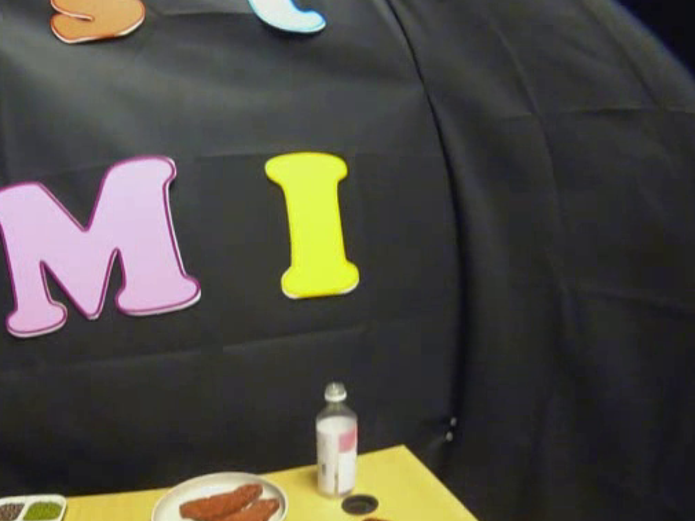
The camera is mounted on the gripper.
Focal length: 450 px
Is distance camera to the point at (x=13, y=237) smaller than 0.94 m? Yes.
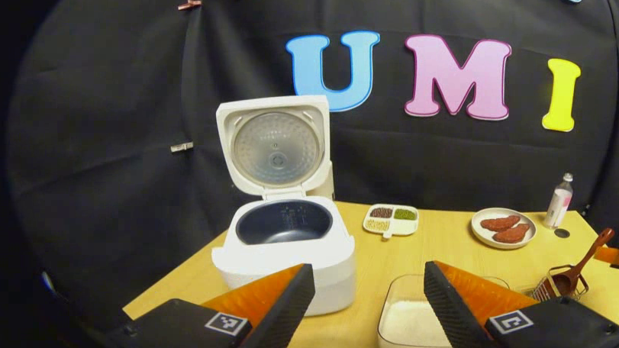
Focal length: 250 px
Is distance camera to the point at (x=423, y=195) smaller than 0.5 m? No.
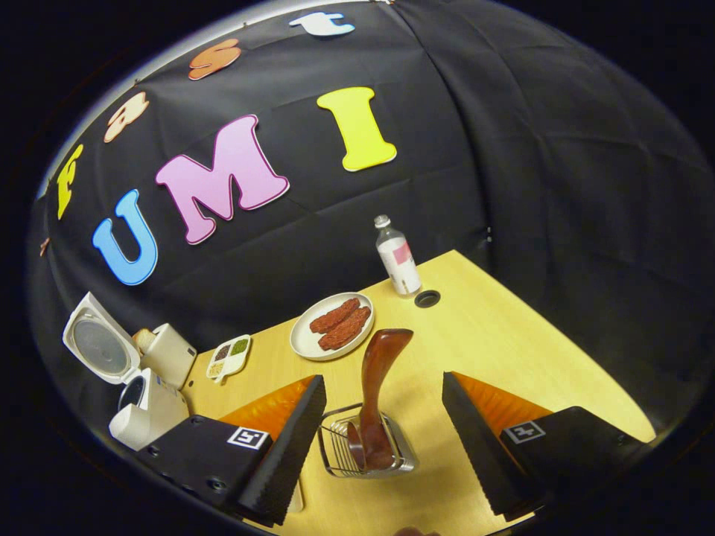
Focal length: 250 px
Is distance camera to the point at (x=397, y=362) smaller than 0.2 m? No.
